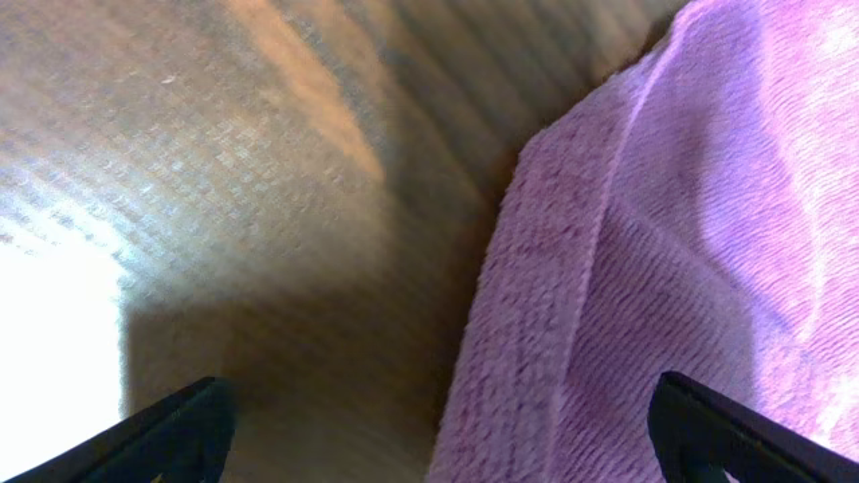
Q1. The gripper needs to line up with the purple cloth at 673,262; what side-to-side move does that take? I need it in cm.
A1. From here, 7.3 centimeters to the right.

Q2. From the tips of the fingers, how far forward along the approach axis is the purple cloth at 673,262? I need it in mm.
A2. Something like 44 millimeters.

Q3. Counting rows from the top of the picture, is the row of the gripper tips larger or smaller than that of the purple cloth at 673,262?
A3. The row number is larger for the gripper tips.

